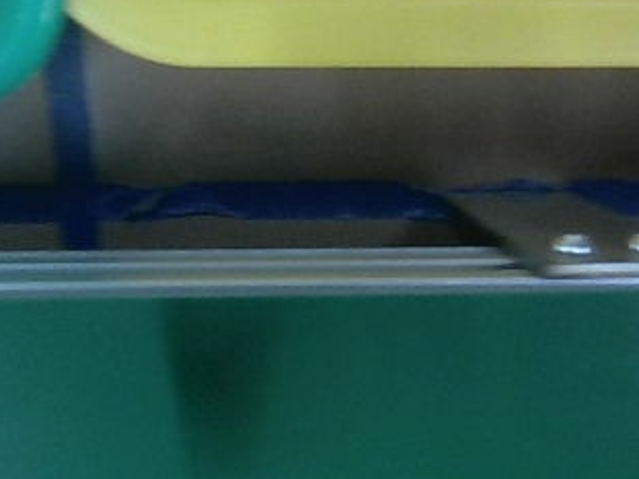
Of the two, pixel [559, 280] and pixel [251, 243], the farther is pixel [251, 243].
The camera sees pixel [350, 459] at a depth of 19.0 cm.
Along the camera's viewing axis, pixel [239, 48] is 20.3 cm out.
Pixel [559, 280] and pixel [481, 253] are 1.7 cm apart.
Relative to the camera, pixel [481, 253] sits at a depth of 19.5 cm.
